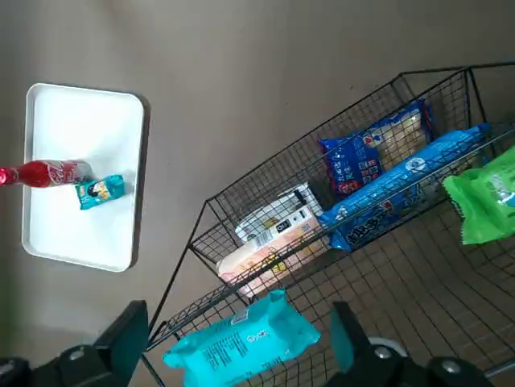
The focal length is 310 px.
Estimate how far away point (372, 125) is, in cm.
53.3
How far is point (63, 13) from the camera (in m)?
0.637
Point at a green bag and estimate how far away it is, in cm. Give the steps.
Location: (481, 193)
Edges: (480, 168), (503, 237)
Span in the image = √((503 - 480)² + (237 - 168)²) = 73 px
Physical span ≈ 5.2 cm
Depth = focal length · physical span / span in the image = 310 · 5.2 / 73 = 22.1 cm
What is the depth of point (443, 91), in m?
0.553
